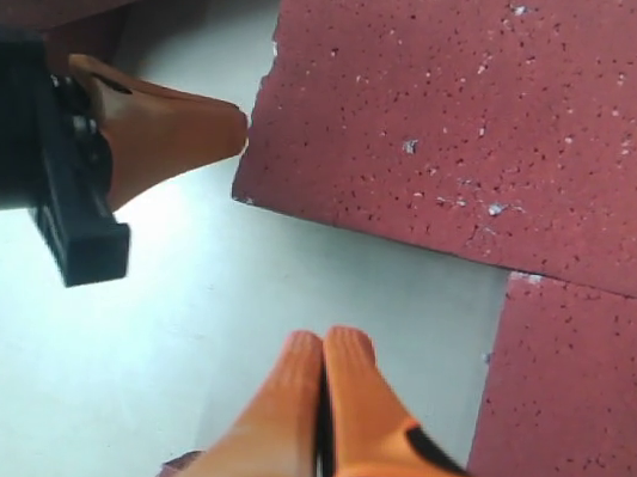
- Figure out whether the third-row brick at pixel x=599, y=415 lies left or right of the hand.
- Going by the photo, right.
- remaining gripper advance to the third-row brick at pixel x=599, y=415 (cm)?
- 6.4 cm ahead.
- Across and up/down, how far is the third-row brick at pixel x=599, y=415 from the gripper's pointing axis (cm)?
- Shift 9.4 cm to the right and 6.2 cm down.
